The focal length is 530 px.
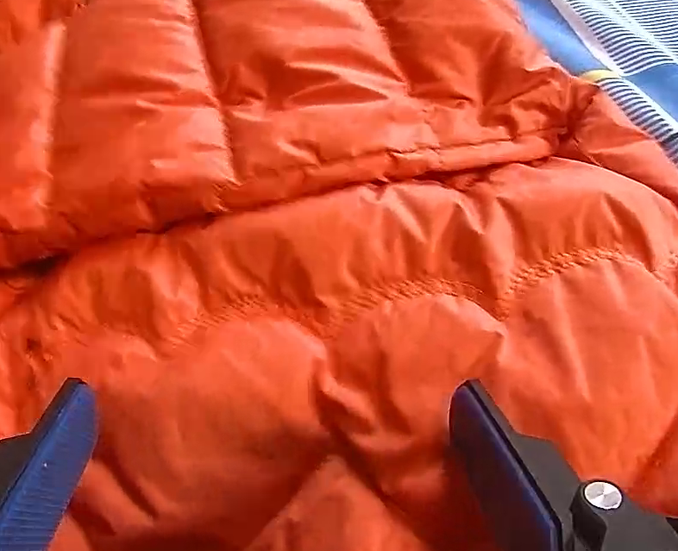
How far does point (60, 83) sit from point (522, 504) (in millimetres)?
218

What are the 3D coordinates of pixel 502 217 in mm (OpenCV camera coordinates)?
(47, -16, 147)

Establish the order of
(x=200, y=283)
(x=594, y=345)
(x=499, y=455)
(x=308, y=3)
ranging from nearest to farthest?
1. (x=499, y=455)
2. (x=594, y=345)
3. (x=200, y=283)
4. (x=308, y=3)

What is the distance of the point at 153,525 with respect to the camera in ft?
0.407

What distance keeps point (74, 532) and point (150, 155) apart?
0.120m

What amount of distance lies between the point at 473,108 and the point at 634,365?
0.105m

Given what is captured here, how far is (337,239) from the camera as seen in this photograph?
0.153 metres

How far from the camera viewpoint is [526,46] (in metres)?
0.178

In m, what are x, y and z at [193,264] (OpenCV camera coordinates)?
(-0.044, -0.003, 0.158)

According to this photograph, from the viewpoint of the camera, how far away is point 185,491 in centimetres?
12.8

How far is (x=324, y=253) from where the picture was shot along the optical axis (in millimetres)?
151

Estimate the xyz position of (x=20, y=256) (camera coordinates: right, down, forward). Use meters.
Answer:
(-0.114, -0.006, 0.169)

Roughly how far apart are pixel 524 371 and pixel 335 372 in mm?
48

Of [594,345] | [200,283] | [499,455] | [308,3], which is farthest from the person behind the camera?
[308,3]

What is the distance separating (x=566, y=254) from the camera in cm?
13.6

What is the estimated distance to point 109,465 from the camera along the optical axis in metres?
0.132

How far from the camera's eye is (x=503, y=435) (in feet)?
0.313

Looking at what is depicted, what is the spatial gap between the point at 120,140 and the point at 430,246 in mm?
110

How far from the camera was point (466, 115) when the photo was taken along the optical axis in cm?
17.5

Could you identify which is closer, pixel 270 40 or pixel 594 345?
pixel 594 345

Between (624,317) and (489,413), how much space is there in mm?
48

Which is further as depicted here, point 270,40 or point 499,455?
point 270,40

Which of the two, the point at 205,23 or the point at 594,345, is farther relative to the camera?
the point at 205,23
